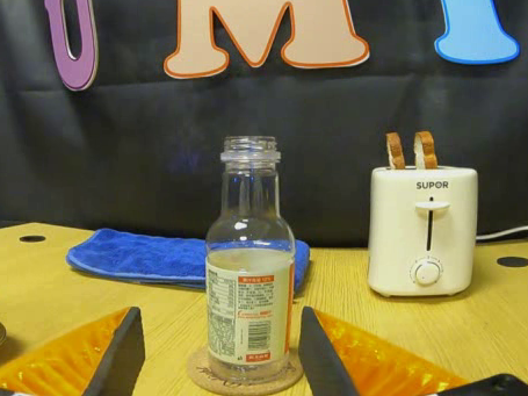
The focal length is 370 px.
Would the robot find the bottle narrow enough for its fingers, which open to 8 centimeters? Answer yes or no. Answer: Yes
The coaster located at [243, 390] is where the blue towel located at [123, 257] has to end up. Which way does it move, left or right? Answer: Right
In terms of the image's left and right, which way does the bottle go to reach the blue towel located at [123, 257]? Answer: Left
What is the depth of the blue towel located at [123, 257] relative to the bottle, as seen from the camera: farther or closer? Answer: Farther
To reach the blue towel located at [123, 257], which is stationary, would the coaster located at [243, 390] move closer to the camera or farther from the camera? Answer: Farther
The bottle stays where it is. Does the coaster located at [243, 390] need to move up or down in the image to get there? Answer: Up
Should the blue towel located at [123, 257] go down or up in the frame in order to reach the coaster located at [243, 390]? Answer: Down
